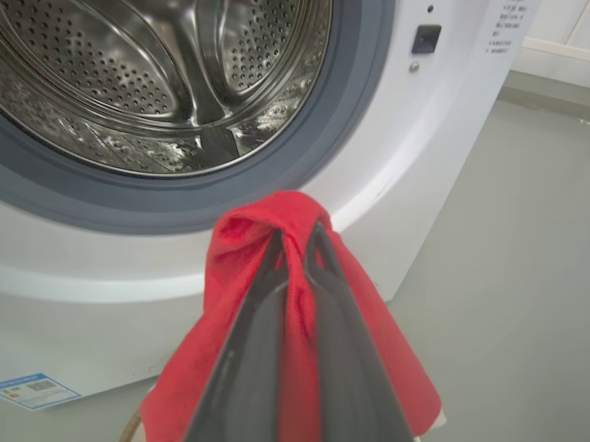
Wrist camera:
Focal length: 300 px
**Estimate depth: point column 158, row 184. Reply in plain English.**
The camera is separated from point column 158, row 184 by 13.7 inches.

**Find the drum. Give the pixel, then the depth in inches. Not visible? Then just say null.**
column 129, row 93, 22.1 inches

